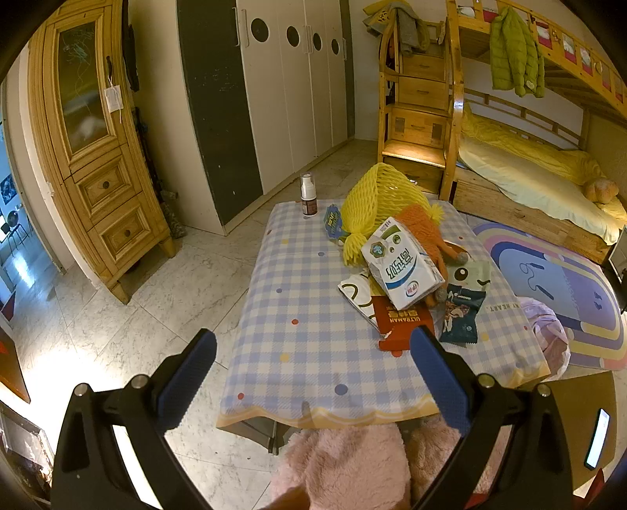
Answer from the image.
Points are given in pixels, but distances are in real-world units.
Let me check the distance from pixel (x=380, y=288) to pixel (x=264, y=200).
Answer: 127.6 cm.
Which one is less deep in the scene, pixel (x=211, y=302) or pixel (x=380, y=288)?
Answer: Pixel (x=380, y=288).
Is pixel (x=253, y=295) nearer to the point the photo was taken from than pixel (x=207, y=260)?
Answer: Yes.
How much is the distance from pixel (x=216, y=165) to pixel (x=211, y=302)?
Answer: 64.6 cm.
